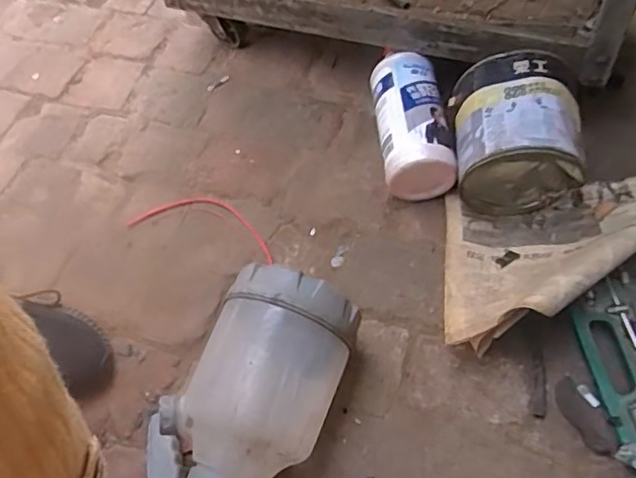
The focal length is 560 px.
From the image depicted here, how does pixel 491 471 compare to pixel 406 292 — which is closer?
pixel 491 471

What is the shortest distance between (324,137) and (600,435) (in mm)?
544

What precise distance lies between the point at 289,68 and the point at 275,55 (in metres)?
0.044

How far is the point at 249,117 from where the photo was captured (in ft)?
3.013

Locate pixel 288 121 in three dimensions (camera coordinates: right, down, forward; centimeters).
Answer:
(-4.7, -18.8, 90.6)

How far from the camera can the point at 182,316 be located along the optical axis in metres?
0.741

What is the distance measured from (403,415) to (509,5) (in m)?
0.620

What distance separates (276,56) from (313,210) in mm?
339

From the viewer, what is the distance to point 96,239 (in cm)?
82.4

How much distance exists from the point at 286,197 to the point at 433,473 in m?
0.420

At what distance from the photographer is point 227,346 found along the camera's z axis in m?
0.558

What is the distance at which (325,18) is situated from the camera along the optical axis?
0.835 m

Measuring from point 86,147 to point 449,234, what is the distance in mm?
593

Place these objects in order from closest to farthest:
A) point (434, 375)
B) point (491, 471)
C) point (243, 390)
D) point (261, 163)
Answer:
1. point (243, 390)
2. point (491, 471)
3. point (434, 375)
4. point (261, 163)

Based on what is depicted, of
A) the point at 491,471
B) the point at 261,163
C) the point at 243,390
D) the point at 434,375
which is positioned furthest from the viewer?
the point at 261,163

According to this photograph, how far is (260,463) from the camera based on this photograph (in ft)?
1.745

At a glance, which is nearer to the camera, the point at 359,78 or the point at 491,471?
the point at 491,471

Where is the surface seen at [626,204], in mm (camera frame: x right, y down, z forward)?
(402, -45, 730)

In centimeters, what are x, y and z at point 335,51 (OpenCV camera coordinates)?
(3.1, -32.3, 97.4)

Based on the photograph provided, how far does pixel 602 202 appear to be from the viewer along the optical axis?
2.441 feet

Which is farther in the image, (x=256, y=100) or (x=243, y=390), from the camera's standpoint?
(x=256, y=100)

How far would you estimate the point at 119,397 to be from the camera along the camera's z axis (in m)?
0.682

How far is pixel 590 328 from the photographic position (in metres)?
0.646
